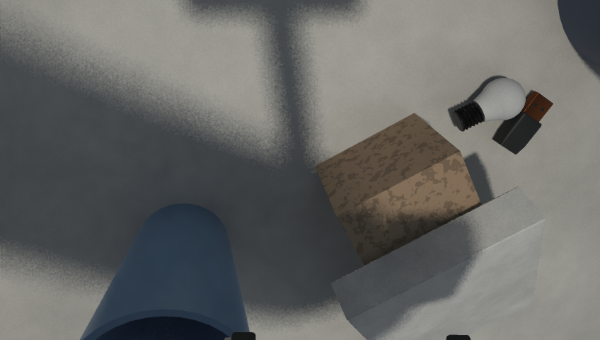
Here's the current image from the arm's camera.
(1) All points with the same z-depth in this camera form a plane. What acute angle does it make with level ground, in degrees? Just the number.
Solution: 25
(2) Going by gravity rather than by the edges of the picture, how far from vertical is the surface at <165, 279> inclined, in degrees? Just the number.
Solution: 6
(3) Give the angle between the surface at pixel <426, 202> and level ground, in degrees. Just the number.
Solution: 0
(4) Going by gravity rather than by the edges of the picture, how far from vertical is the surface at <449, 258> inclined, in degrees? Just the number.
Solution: 28
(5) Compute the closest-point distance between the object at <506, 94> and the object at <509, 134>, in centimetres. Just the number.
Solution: 0.5
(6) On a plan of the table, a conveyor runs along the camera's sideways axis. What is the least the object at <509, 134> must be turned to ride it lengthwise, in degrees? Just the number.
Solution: 58
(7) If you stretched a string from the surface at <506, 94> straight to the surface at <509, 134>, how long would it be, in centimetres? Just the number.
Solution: 2.9
